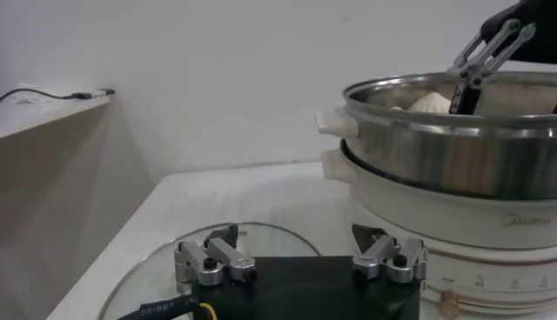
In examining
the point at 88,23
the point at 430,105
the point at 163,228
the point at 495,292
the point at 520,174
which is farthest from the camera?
the point at 88,23

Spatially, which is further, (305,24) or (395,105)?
(305,24)

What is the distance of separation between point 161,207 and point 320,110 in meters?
0.41

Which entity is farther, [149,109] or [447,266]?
[149,109]

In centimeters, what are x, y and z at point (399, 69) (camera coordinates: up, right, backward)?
(21.3, 27.1, -64.9)

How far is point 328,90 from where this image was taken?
2.194 feet

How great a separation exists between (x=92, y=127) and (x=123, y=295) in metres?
0.49

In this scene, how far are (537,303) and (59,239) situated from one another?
40.94 inches

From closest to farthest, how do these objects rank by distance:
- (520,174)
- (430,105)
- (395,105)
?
1. (520,174)
2. (430,105)
3. (395,105)

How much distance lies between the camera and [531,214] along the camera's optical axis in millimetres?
242

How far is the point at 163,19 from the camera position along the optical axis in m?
0.61

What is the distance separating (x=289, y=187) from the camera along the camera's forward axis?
2.008 ft

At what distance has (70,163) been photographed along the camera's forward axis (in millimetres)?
728

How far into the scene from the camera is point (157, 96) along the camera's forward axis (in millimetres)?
670

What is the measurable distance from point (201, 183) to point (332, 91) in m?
0.37

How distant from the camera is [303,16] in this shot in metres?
0.61

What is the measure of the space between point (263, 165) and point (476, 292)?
0.53 meters

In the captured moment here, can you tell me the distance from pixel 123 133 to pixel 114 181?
0.14 metres

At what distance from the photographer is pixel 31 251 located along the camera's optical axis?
828 millimetres

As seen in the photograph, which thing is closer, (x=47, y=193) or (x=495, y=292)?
(x=495, y=292)

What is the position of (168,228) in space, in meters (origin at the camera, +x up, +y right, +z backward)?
(-0.117, -0.201, -0.507)

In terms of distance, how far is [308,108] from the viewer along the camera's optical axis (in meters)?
0.68

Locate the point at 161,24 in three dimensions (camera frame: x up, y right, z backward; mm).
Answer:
(298, -259, -613)
